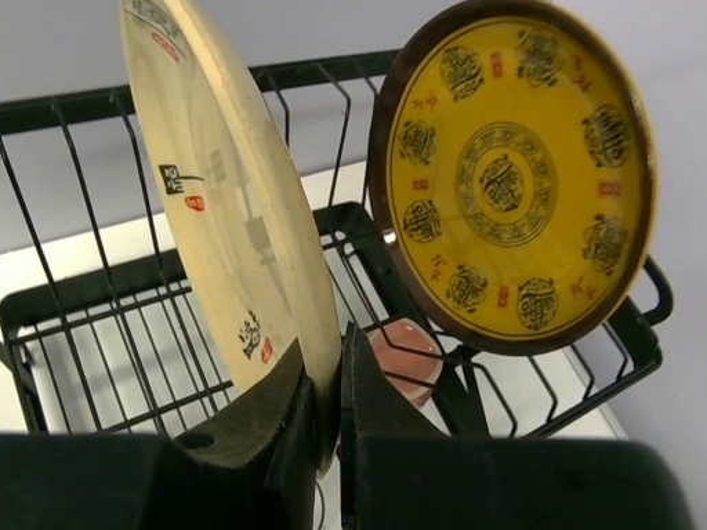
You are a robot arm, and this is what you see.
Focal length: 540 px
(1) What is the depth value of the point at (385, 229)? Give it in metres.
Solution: 0.295 metres
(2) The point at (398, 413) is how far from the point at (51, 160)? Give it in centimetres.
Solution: 36.4 centimetres
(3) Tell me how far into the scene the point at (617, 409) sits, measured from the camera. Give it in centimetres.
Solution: 55.4 centimetres
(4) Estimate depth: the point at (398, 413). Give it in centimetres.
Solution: 8.8 centimetres
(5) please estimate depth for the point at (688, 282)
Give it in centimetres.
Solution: 45.4 centimetres
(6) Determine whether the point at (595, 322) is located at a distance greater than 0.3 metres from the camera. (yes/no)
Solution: No
